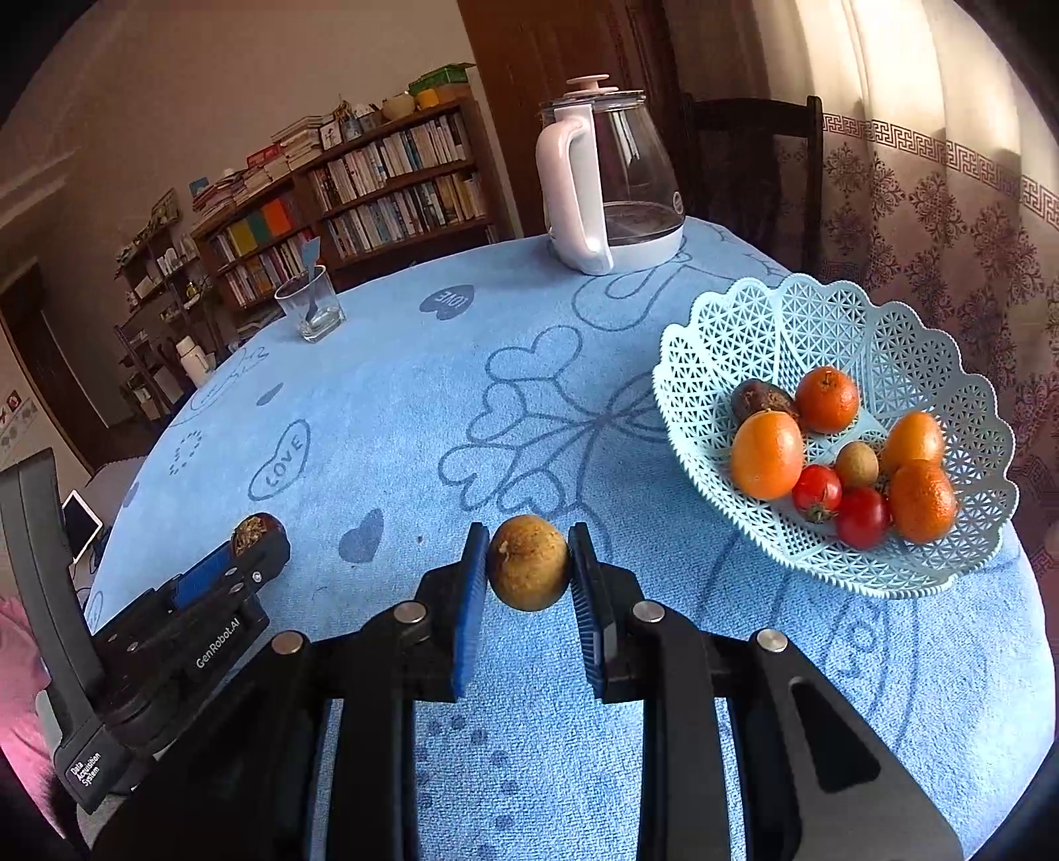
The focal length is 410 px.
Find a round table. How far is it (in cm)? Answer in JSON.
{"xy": [411, 411], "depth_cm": 29.3}
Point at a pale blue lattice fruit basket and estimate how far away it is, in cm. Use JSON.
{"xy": [782, 330], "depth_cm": 22.4}
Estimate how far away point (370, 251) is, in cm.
161.1
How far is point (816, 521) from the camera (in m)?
0.16
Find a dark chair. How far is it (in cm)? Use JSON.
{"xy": [748, 173], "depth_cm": 79.7}
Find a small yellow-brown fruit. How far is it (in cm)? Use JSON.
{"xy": [527, 563], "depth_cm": 10.5}
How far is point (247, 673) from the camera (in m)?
0.05
